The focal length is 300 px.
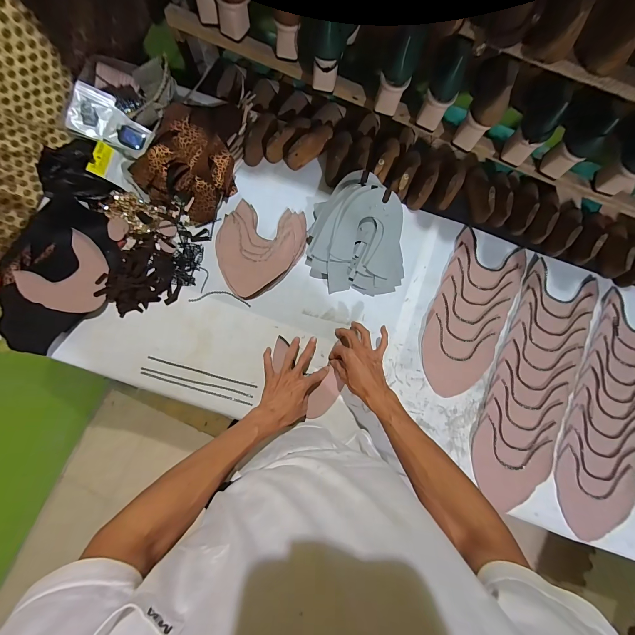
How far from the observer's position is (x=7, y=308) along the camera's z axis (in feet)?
1.985

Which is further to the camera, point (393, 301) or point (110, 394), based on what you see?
point (110, 394)

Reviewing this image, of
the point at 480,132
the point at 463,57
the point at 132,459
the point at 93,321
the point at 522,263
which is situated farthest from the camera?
the point at 132,459

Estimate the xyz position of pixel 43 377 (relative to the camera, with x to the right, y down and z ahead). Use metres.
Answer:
(-0.964, 0.210, 1.054)

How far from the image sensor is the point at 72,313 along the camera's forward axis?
618 mm

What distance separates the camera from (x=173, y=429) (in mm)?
1367

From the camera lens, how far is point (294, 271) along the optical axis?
2.197 feet

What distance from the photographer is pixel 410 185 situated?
707mm

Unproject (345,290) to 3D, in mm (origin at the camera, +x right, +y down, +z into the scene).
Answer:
(63, -61, 671)

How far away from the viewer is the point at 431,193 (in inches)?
27.37

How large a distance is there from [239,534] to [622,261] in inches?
35.29

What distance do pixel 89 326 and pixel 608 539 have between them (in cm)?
116.1

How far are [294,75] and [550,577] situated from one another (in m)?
2.083

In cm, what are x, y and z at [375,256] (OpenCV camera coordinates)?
(12.4, -13.0, 64.3)

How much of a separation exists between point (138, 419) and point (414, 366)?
127.8cm

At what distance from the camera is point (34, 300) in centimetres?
60.4

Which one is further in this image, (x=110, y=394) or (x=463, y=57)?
(x=110, y=394)

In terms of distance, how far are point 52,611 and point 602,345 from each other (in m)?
0.957

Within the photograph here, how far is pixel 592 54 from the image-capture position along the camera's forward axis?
41.2 cm

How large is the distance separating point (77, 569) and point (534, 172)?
910 mm

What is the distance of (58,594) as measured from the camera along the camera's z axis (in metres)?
0.234

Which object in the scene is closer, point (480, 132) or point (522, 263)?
point (480, 132)

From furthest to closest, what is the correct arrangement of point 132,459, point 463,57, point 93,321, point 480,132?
point 132,459, point 93,321, point 480,132, point 463,57
